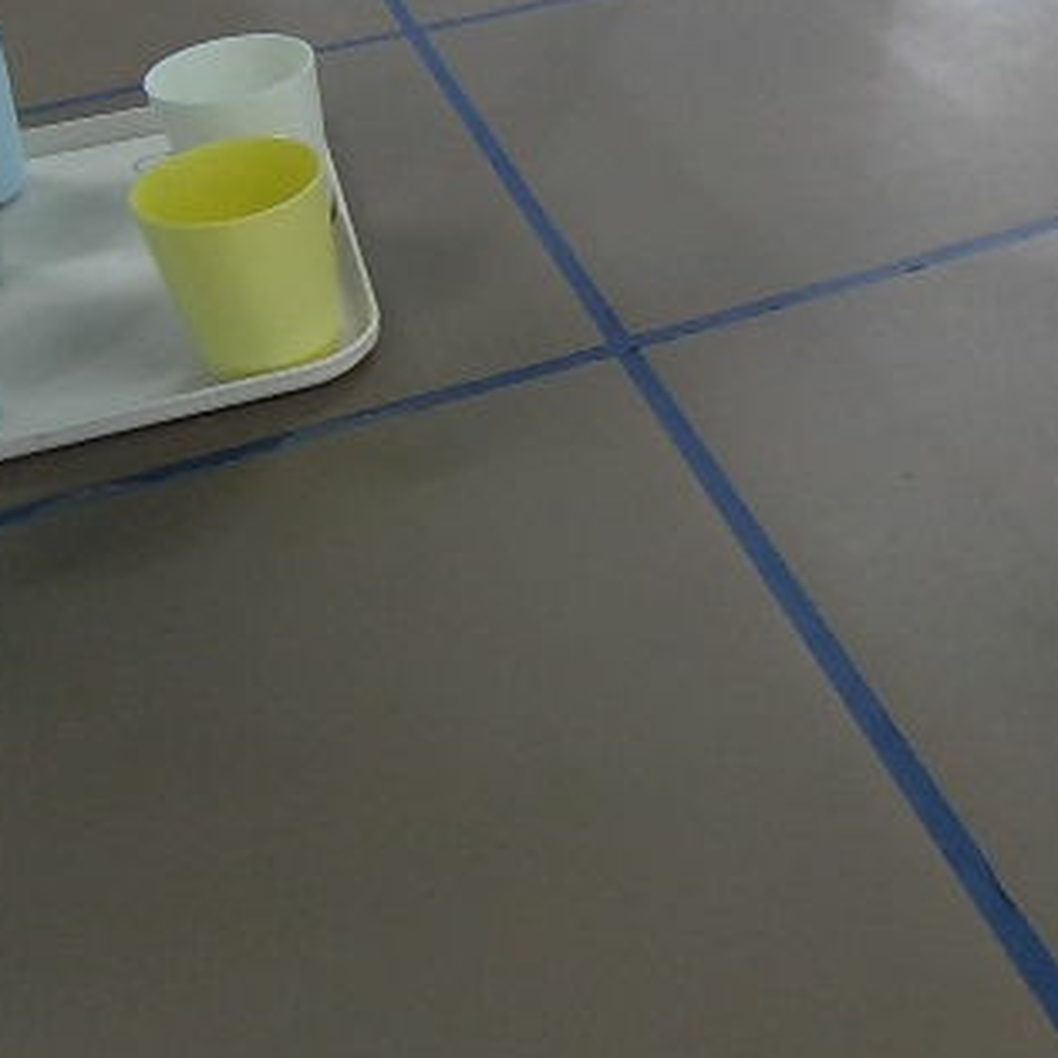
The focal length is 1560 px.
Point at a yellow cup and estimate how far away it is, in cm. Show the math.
Position in the image: (237, 210)
Edges: (216, 141), (273, 370)
Size in the image = sqrt((273 - 216)^2 + (370 - 141)^2) = 236 px
Real size ≈ 9.9 cm
Distance = focal length * real size / size in the image = 1560 * 9.9 / 236 = 65.4 cm
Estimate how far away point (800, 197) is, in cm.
75.9
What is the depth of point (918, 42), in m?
0.905
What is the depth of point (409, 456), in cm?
60.4
